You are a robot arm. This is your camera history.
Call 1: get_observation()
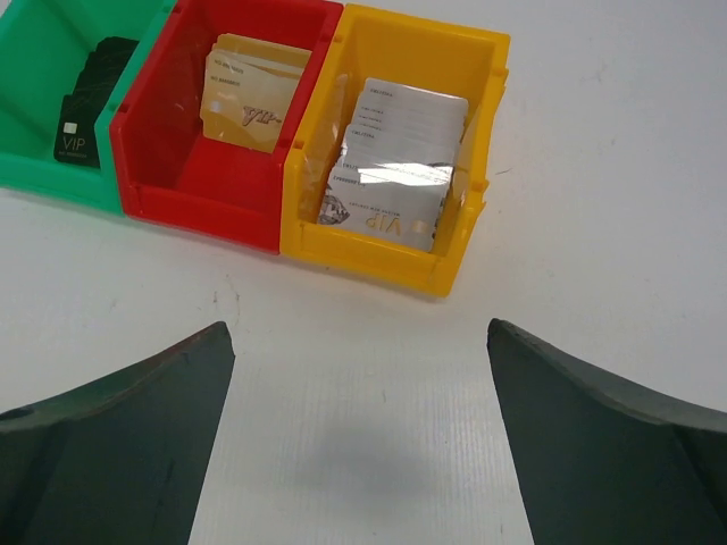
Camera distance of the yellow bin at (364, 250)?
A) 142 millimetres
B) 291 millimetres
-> B)
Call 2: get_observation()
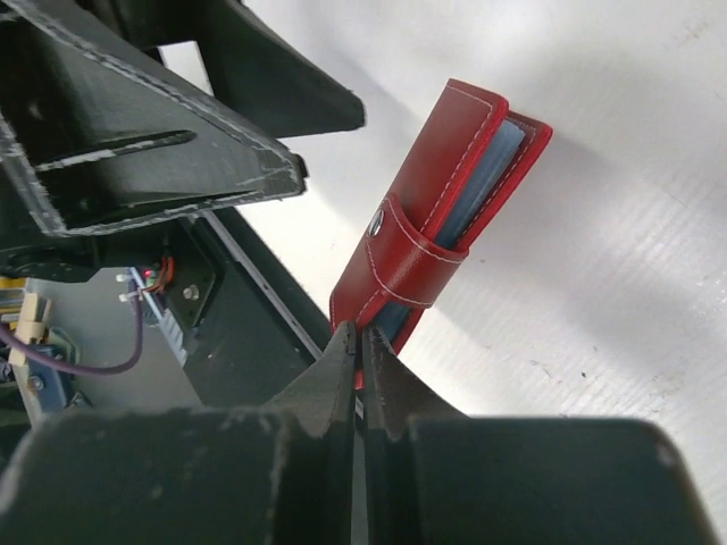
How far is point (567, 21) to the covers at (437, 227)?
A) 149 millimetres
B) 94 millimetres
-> A)
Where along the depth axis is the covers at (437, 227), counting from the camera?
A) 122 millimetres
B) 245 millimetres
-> A)
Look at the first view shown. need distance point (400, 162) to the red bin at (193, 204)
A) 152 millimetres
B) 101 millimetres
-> A)
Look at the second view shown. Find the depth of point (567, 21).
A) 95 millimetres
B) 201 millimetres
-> B)
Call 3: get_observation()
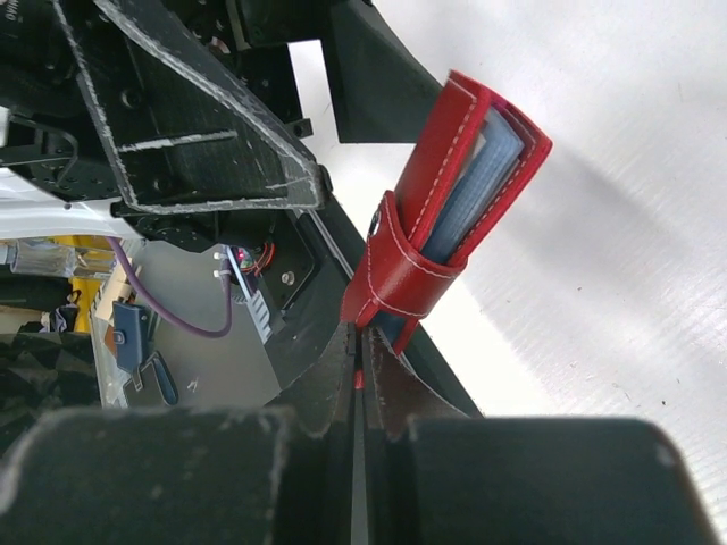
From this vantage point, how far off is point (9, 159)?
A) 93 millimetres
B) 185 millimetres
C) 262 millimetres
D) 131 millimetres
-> C)
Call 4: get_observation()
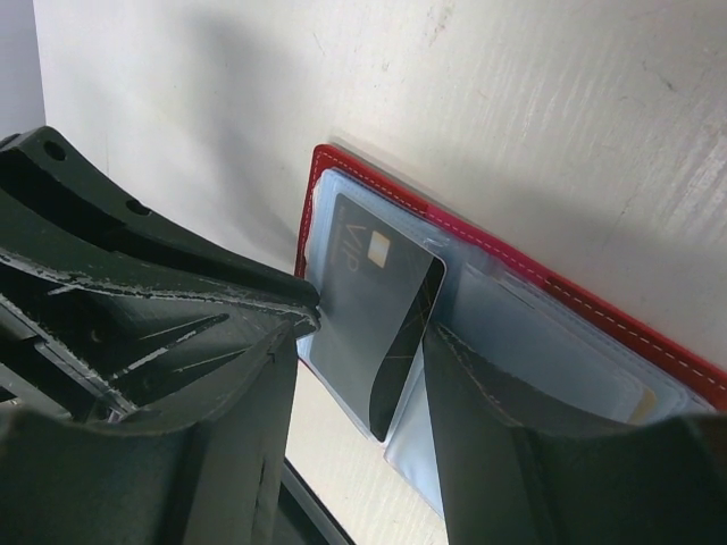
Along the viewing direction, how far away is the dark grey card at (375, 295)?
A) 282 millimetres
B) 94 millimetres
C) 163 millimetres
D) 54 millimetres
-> C)
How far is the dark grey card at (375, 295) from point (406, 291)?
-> 15 millimetres
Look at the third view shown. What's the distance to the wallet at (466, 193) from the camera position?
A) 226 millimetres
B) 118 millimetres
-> B)
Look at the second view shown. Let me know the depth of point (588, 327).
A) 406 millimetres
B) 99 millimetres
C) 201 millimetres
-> C)
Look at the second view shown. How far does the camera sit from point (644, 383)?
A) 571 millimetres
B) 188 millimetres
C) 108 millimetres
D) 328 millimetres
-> B)
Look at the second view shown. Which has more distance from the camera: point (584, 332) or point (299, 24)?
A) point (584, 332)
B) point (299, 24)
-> B)
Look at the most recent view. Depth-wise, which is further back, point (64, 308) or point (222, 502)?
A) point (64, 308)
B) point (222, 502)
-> A)
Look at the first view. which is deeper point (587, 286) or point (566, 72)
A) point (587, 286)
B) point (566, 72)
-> B)
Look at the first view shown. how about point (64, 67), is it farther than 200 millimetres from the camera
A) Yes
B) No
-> A)
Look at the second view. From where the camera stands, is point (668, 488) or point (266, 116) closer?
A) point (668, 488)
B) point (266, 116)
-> A)
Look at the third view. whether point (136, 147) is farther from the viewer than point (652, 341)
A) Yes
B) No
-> B)
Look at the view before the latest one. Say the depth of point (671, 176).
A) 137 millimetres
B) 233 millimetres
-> B)
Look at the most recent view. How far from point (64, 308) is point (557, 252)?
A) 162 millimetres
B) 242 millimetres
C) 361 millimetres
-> A)
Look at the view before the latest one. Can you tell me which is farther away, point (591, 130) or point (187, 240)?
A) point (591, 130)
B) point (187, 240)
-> B)
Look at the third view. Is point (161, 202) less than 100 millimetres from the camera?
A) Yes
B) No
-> B)
